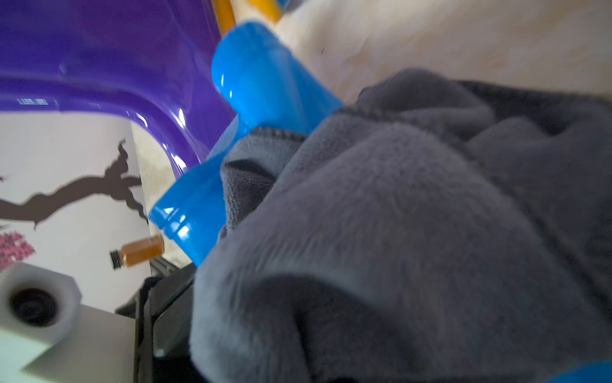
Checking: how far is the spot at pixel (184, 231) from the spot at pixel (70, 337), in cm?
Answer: 6.7
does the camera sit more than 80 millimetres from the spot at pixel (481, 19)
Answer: Yes
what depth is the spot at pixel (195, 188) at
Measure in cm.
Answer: 12.1
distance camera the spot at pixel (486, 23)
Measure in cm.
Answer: 12.0
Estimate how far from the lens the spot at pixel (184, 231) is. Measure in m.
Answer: 0.126
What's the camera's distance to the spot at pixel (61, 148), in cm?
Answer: 56.3
